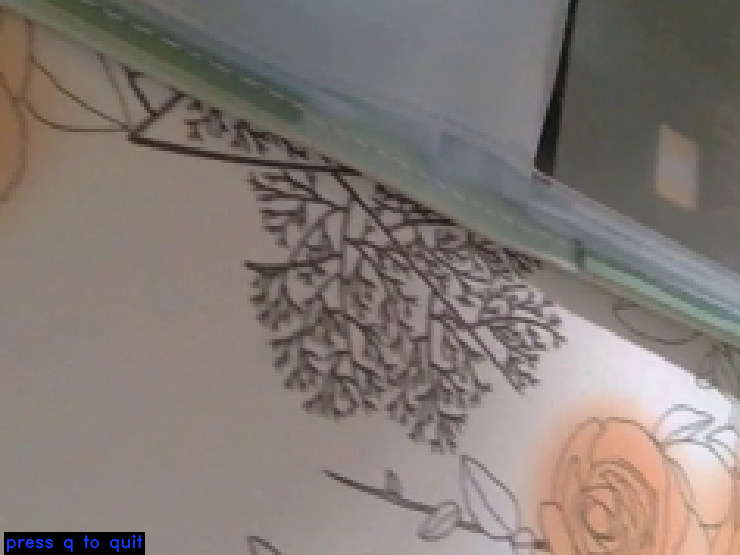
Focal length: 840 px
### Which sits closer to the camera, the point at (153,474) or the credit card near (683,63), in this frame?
the point at (153,474)

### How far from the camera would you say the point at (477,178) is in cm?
around 10.2cm

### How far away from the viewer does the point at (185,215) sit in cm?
around 8.7cm

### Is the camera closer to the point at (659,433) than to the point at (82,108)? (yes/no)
no

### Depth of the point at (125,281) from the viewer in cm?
around 8.3cm

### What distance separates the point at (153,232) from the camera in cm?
around 8.5cm

